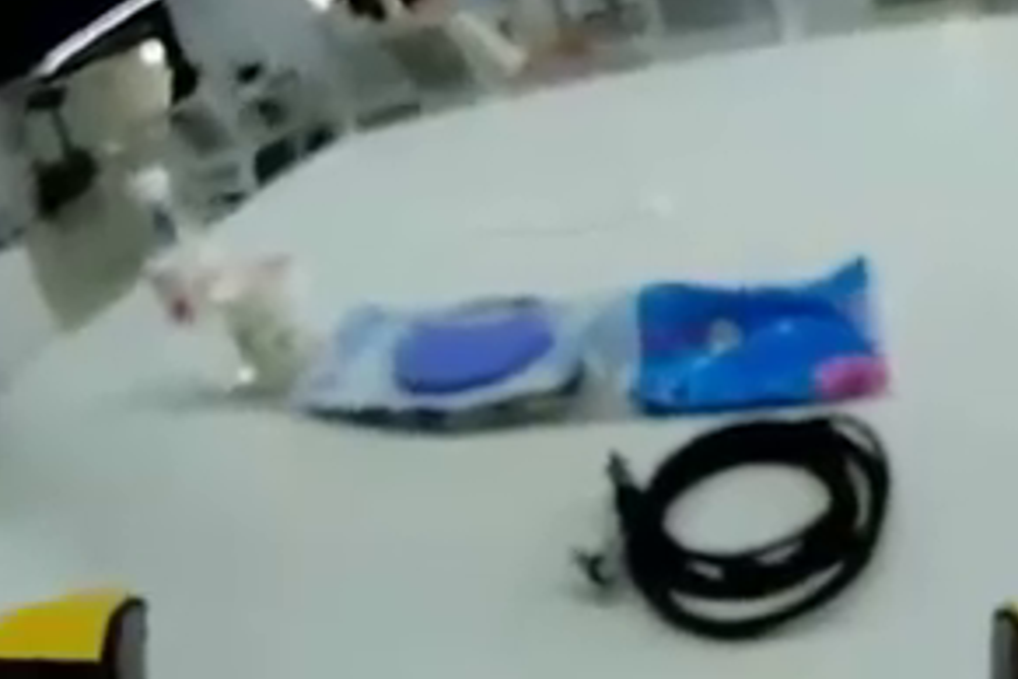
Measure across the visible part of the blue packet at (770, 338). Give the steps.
True size ≈ 12.5 cm
Endpoints: (637, 357), (873, 325)
Apparent size = √((873 - 637)² + (357 - 325)²) = 238 px
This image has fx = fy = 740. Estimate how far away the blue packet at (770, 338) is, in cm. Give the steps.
Distance from the camera = focal length · true size / apparent size = 740 · 12.5 / 238 = 38.9 cm
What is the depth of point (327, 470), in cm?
40.2
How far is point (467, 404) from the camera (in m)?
0.398
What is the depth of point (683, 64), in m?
1.096
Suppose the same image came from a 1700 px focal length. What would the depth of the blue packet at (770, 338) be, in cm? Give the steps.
Distance from the camera = focal length · true size / apparent size = 1700 · 12.5 / 238 = 89.3 cm
